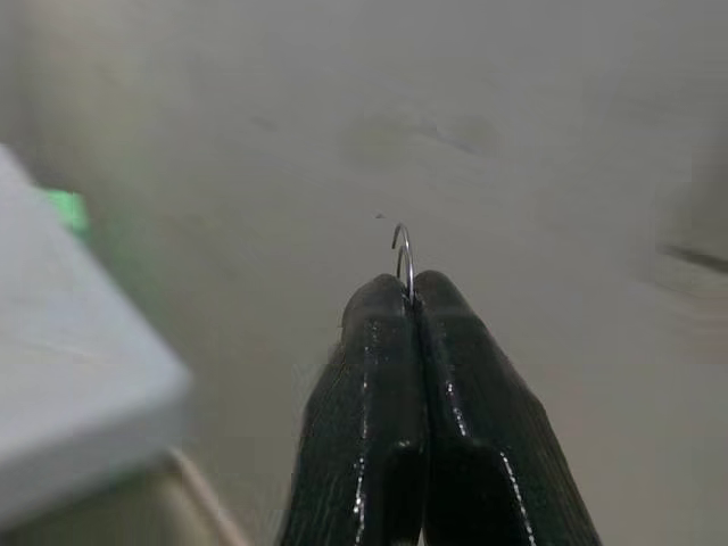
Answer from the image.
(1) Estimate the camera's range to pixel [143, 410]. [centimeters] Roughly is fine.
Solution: Around 28 centimeters.
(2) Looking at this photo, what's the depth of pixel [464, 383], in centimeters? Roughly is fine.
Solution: Roughly 6 centimeters.
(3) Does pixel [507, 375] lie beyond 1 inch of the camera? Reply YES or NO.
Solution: YES
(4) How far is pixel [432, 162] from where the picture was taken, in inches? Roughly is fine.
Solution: 16 inches from the camera.
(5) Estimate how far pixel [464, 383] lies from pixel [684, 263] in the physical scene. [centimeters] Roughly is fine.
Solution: Roughly 29 centimeters in a straight line.
